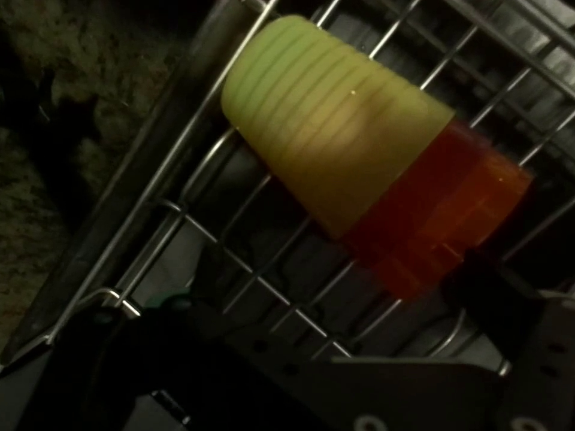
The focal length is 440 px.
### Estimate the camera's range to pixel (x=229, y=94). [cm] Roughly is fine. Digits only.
19

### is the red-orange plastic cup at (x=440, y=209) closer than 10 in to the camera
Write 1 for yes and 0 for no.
1

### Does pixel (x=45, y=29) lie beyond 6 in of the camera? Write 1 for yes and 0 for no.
1

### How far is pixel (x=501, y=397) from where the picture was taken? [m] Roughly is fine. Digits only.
0.08

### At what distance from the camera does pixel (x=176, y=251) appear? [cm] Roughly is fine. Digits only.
29

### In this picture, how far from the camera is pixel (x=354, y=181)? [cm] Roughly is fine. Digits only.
18

